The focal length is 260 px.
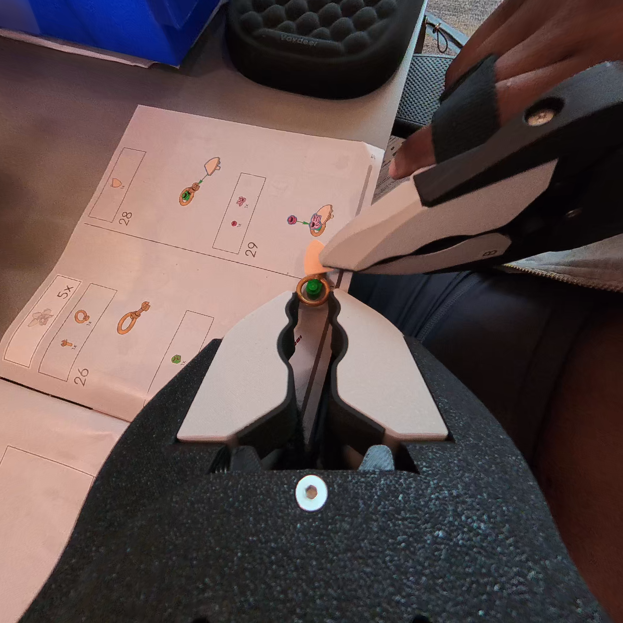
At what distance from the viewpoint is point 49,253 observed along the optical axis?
0.536 ft

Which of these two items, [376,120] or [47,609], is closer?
[47,609]

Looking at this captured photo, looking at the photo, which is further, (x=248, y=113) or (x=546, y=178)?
(x=248, y=113)

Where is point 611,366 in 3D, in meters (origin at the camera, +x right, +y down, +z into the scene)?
(0.139, 0.026, 0.121)

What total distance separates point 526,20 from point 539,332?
0.14 m

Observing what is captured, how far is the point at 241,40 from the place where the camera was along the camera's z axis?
170mm

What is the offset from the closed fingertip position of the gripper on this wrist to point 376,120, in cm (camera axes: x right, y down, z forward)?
(4.3, -11.7, 2.9)

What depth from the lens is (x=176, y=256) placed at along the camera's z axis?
6.25 inches

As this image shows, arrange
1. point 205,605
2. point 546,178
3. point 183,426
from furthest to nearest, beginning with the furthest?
point 546,178 > point 183,426 > point 205,605

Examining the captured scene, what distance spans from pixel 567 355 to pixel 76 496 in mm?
261

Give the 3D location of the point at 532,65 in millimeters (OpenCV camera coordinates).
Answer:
(77, -86, 91)

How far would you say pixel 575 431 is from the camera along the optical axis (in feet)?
0.39

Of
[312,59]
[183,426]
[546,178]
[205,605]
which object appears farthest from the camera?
[312,59]

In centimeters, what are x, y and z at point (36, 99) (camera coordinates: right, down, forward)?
(-20.2, -15.6, 19.1)

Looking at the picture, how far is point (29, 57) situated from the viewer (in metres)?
0.20

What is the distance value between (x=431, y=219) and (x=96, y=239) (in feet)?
0.63

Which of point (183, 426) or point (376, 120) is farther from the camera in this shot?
point (376, 120)

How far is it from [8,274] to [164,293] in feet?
0.34

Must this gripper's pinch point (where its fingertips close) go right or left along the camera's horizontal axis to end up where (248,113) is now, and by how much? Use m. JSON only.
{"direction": "left", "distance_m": 0.044}

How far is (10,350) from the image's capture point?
0.494ft

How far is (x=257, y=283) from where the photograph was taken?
153 millimetres

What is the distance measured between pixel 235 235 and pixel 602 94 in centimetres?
15.3

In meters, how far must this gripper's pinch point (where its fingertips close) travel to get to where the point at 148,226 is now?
0.11

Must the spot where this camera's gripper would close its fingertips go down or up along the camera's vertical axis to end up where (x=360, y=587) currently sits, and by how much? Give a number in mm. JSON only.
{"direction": "down", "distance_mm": 50}

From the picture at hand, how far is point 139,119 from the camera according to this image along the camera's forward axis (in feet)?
0.60

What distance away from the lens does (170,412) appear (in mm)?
69

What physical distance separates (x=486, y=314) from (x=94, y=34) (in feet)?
1.06
